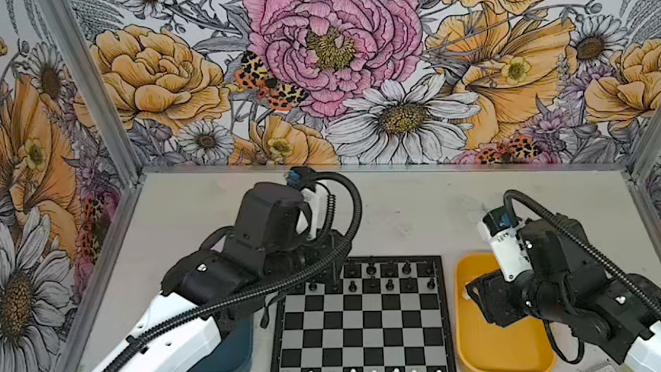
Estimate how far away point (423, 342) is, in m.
0.940
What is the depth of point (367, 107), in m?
1.150
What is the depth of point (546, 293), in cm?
62.8
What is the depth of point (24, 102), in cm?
89.1
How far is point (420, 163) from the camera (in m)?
1.280
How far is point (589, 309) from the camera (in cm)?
54.7
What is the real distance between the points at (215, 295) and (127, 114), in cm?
80.9
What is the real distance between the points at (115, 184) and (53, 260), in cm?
28.5
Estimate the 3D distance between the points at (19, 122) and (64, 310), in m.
0.357
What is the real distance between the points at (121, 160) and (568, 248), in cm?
101.3
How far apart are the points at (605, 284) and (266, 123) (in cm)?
81.3
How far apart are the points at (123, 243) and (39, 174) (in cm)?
23.2
